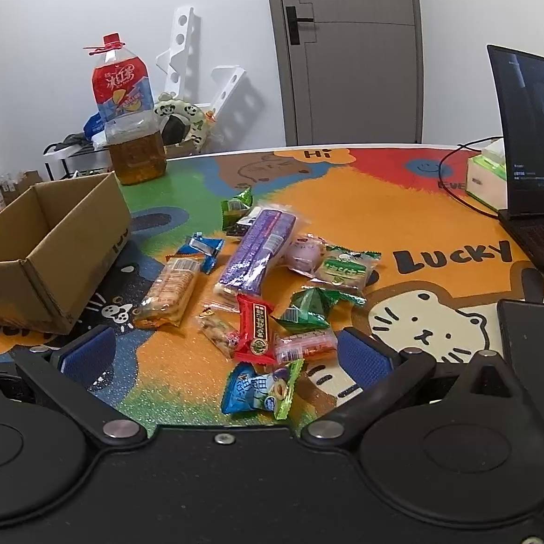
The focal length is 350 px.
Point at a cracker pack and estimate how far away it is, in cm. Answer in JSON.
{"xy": [170, 290], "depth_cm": 33.5}
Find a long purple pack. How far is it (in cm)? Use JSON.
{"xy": [259, 250], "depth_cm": 33.4}
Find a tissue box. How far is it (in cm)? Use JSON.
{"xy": [488, 176], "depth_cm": 38.8}
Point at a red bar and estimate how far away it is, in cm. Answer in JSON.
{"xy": [254, 327], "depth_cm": 27.2}
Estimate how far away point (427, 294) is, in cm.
30.4
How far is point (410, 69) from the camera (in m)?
1.63
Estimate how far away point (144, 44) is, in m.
1.79
